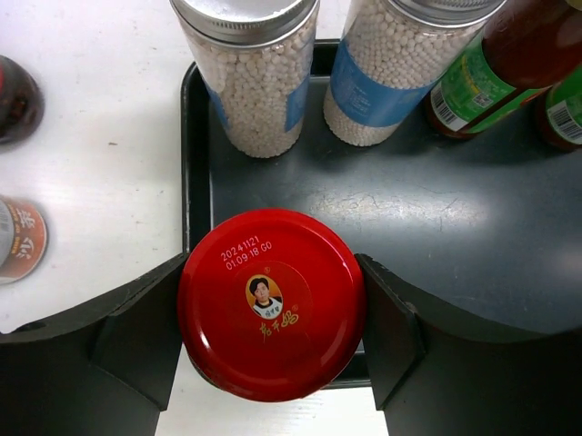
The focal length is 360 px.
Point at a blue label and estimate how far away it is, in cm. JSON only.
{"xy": [375, 104], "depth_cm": 20.1}
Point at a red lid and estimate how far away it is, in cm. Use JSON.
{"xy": [271, 295], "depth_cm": 12.1}
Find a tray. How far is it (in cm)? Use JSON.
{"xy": [474, 220], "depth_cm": 26.4}
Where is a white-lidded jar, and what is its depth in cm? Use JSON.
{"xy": [251, 45], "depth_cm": 13.1}
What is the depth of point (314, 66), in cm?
26.8
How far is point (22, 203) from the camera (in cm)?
24.4
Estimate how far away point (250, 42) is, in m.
0.13
